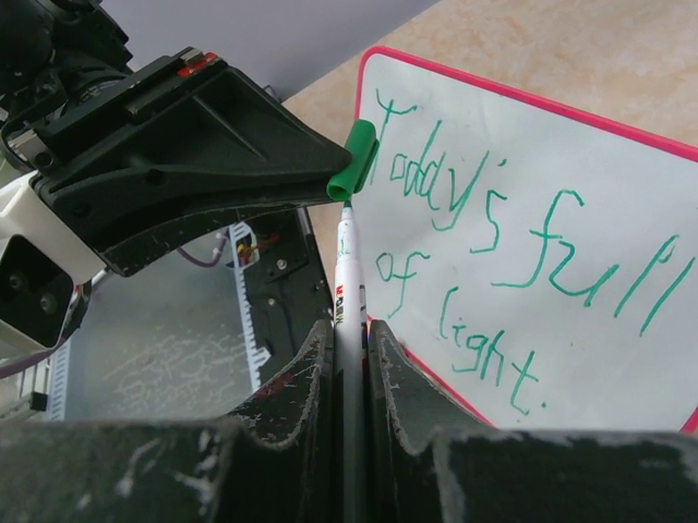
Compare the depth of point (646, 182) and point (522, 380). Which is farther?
point (522, 380)
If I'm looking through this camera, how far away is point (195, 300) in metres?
0.708 m
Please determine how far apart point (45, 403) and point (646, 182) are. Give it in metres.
0.867 m
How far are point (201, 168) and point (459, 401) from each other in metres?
0.342 m
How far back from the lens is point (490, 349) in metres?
0.392 m
